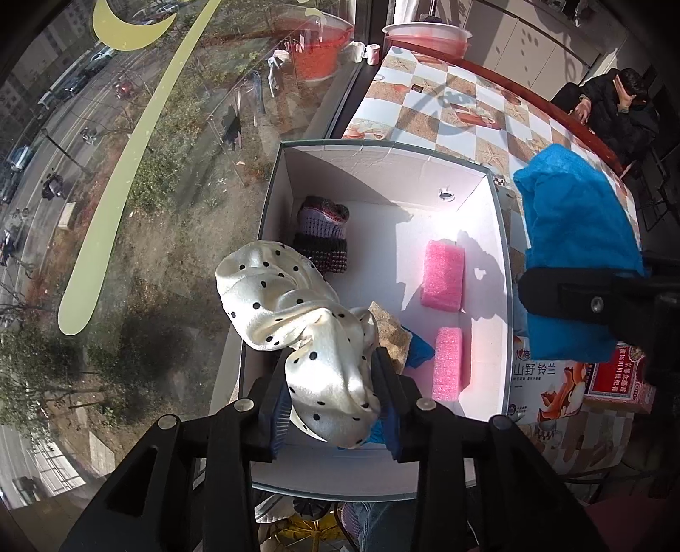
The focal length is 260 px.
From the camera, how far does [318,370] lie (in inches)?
3.91

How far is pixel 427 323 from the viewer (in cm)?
26.8

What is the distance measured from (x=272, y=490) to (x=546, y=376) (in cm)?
27.2

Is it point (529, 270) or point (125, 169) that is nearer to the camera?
point (529, 270)

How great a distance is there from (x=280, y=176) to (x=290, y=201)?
0.054 metres

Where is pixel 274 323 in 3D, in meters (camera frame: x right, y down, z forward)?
(-0.026, 0.015, 0.113)

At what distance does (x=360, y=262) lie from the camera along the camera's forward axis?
28.2 cm

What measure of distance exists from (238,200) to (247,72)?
1125 mm

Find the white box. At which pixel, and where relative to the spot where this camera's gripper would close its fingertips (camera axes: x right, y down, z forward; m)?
(382, 159), offset (0.048, -0.160, 0.096)

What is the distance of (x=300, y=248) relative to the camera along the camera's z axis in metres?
0.239

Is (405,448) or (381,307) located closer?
(405,448)

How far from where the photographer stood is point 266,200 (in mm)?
189

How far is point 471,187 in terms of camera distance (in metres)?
0.234

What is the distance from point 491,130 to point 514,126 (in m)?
0.081

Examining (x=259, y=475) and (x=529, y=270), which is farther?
(x=259, y=475)

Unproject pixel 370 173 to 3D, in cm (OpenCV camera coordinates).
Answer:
(3.8, -12.0, 24.9)

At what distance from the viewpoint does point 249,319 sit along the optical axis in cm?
11.3

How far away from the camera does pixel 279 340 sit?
11.4cm
